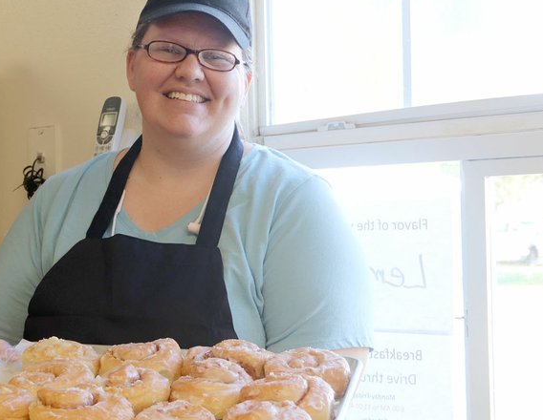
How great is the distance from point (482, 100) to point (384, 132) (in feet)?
0.83

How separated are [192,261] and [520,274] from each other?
84cm

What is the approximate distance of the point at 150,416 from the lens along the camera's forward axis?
97 centimetres

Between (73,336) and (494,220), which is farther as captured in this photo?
(494,220)

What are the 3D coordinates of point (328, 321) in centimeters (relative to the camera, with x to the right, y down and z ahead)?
(11, 21, 131)

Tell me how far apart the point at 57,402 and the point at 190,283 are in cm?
43

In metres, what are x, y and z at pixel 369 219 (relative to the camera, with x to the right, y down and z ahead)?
(0.27, 0.03, 1.93)

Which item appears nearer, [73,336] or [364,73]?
[73,336]

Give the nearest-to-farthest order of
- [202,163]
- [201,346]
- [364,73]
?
1. [201,346]
2. [202,163]
3. [364,73]

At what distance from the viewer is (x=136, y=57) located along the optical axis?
61.0 inches

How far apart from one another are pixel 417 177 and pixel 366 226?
0.19 meters

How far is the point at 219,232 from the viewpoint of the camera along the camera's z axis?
1.44 m

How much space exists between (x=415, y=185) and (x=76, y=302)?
936 mm

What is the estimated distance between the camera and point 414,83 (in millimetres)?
1928

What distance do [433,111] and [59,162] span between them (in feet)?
3.77

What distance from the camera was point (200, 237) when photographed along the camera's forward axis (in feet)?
4.70

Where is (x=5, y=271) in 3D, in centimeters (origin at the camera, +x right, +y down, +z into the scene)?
(-60, 14, 156)

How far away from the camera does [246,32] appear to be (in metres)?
1.54

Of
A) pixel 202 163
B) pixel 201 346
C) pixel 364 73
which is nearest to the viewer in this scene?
pixel 201 346

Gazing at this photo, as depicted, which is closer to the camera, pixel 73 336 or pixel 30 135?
pixel 73 336

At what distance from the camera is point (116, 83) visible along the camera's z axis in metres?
2.12

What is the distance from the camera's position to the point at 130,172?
163cm

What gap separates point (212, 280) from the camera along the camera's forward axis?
1384 millimetres
